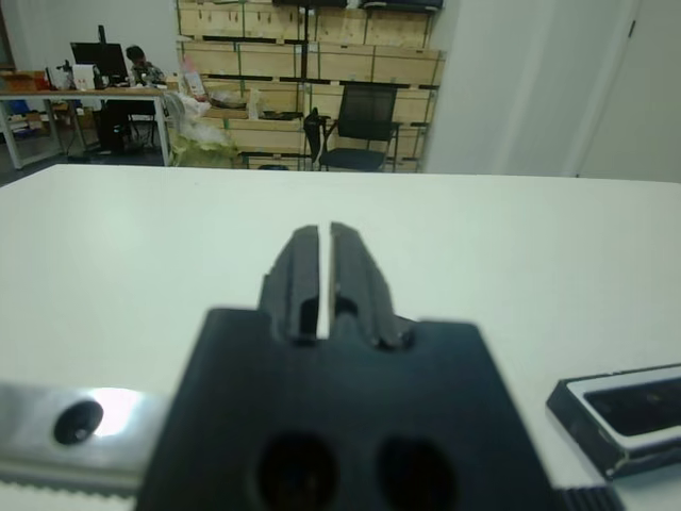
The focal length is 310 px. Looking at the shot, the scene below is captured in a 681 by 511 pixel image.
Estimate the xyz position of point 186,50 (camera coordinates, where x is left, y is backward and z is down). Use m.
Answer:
(1.116, -2.584, -1.704)

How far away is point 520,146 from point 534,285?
2982 millimetres

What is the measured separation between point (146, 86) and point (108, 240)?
3311mm

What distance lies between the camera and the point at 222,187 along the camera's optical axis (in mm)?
529

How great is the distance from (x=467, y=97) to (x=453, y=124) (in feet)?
0.711

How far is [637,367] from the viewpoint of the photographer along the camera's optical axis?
217mm

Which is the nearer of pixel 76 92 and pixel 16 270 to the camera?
pixel 16 270

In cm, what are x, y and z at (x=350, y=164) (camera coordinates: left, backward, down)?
(-21.6, -234.2, -68.7)

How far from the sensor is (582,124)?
255.9 centimetres

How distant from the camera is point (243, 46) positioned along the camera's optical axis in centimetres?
257.0

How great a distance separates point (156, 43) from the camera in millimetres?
3137

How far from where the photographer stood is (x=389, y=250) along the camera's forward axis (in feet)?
1.169

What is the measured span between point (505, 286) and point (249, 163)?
2.601 meters

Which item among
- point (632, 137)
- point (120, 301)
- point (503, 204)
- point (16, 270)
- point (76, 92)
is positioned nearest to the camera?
point (120, 301)

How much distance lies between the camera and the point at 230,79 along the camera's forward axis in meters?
2.669

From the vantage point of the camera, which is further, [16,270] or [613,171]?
[613,171]

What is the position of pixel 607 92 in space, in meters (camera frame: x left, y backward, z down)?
(-2.277, -2.435, -1.313)

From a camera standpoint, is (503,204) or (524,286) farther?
(503,204)

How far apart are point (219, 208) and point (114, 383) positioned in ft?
0.976

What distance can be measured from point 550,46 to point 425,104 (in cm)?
97.3

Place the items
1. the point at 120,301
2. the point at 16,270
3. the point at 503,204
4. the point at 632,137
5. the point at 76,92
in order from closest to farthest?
the point at 120,301
the point at 16,270
the point at 503,204
the point at 632,137
the point at 76,92

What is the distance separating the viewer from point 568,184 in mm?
631

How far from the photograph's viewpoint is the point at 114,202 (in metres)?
0.452
